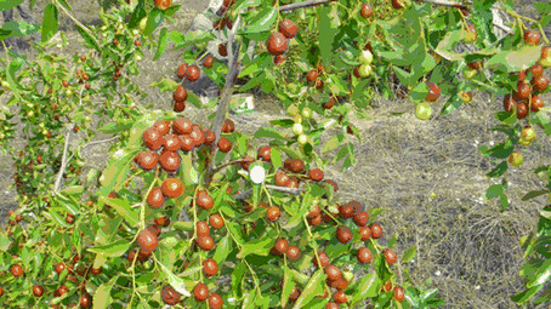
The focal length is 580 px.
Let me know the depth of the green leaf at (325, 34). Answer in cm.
around 59.0 cm
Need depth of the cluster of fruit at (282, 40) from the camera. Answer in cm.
around 61.0 cm
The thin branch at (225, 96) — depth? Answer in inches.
around 27.4 in
